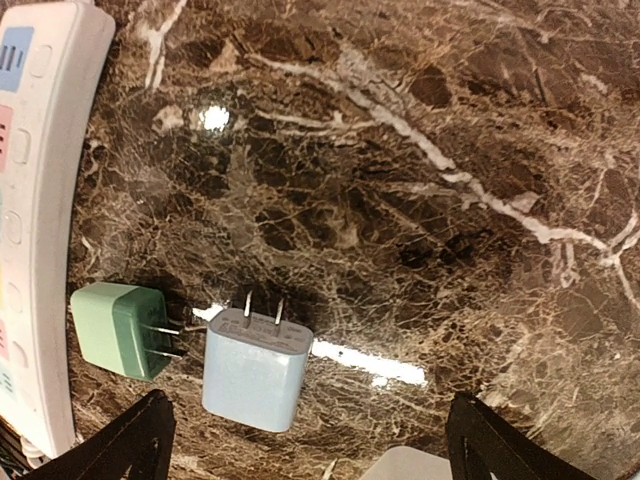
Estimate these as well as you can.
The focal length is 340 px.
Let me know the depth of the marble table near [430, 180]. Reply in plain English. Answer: Somewhere near 127 mm.
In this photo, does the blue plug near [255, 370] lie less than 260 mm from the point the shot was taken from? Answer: Yes.
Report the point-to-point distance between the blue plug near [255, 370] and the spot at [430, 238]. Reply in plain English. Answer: My estimate is 86 mm.
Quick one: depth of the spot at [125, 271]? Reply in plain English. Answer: Its depth is about 157 mm.
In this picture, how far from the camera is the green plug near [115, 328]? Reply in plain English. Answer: Depth: 132 mm.
